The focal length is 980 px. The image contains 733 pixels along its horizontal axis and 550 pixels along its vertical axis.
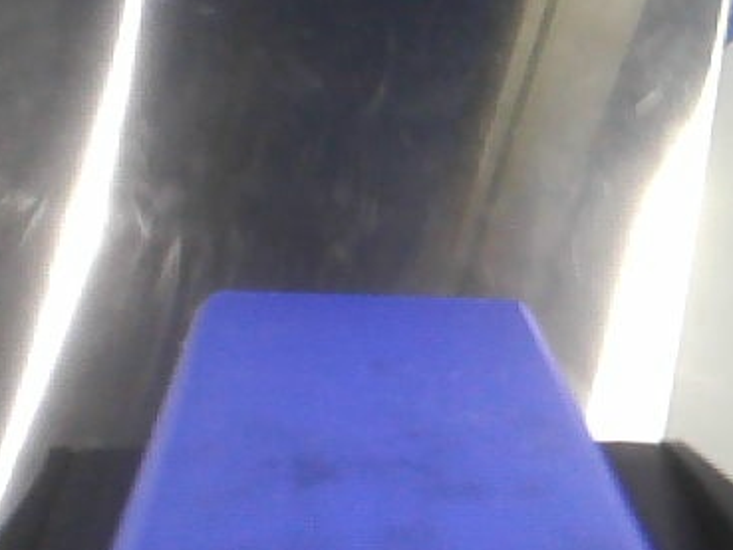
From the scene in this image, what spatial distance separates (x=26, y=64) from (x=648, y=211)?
0.593 ft

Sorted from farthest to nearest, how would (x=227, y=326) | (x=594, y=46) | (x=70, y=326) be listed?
(x=594, y=46), (x=70, y=326), (x=227, y=326)

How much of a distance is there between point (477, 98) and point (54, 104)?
0.120 metres

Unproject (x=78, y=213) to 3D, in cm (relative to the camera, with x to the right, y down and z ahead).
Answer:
(-7.7, -1.7, 26.3)

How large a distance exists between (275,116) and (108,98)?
4.7 centimetres

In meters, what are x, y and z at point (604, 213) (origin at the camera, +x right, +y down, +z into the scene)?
(0.068, -0.017, 0.277)

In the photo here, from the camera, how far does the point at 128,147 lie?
27.0cm

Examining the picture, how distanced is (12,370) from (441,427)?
18.1 cm

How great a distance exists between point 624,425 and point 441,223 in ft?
0.237

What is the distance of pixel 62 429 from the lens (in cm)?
24.4

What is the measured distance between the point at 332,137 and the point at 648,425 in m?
0.116

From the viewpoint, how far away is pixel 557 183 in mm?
279

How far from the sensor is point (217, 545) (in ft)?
0.256

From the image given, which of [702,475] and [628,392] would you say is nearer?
[702,475]

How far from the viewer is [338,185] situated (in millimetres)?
272

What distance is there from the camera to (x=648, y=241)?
27.5 cm

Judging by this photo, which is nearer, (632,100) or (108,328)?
(108,328)

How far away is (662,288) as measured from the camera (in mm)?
271

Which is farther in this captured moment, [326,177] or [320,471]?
[326,177]

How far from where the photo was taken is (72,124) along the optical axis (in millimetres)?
271

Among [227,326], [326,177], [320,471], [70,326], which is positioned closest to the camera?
[320,471]

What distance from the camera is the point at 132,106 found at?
275 mm

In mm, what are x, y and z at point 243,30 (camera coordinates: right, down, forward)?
(-36, -72, 286)
